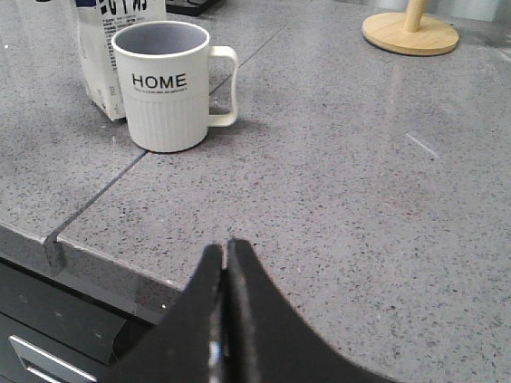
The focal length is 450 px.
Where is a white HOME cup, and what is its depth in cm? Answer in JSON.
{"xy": [161, 56], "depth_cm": 34.3}
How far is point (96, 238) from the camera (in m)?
0.322
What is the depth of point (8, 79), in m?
0.525
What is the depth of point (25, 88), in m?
0.509
